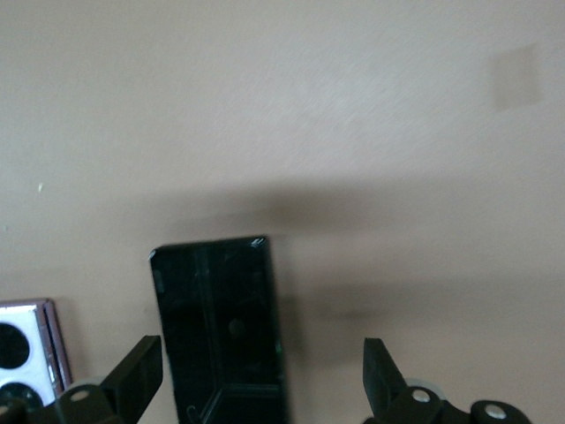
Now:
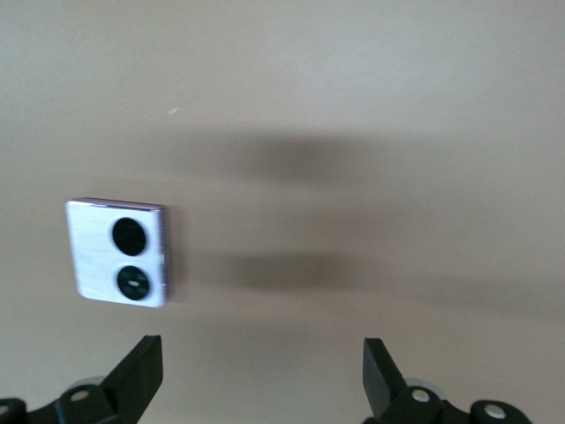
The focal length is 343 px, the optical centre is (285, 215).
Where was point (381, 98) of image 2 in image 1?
[272, 130]
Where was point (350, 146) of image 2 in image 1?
[250, 190]
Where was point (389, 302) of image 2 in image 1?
[345, 371]
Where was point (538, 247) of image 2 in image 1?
[503, 270]
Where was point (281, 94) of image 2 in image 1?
[159, 146]
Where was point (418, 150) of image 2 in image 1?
[330, 181]
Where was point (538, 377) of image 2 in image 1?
out of view
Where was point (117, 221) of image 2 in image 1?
out of view
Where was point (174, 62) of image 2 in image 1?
[35, 133]
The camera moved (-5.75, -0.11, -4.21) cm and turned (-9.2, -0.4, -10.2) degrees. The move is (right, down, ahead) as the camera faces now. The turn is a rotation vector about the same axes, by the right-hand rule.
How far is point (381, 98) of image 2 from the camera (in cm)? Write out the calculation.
Same point in image 1: (272, 130)
Lens distortion: small
Corrected for the turn = (272, 130) rotated by (9.2, 0.4, 10.2) degrees = (295, 68)
Shift in x = 295 - 381 = -86 px
Pixels from centre = 295 - 285 = 10 px
Depth = (focal length · move right - pixels from centre · move ahead) / shift = (343 · (-5.75) - 10 · (-4.21)) / (-86) = (-1972.25 - (-42.1)) / (-86) = -1930.15 / (-86) = 22.4 cm
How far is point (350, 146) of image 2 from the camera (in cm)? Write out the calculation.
Same point in image 1: (250, 190)
Lens distortion: small
Corrected for the turn = (250, 190) rotated by (9.2, 0.4, 10.2) degrees = (262, 128)
Shift in x = 262 - 350 = -88 px
Pixels from centre = 262 - 285 = -23 px
Depth = (focal length · move right - pixels from centre · move ahead) / shift = (343 · (-5.75) - (-23) · (-4.21)) / (-88) = (-1972.25 - 96.83) / (-88) = -2069.08 / (-88) = 23.5 cm
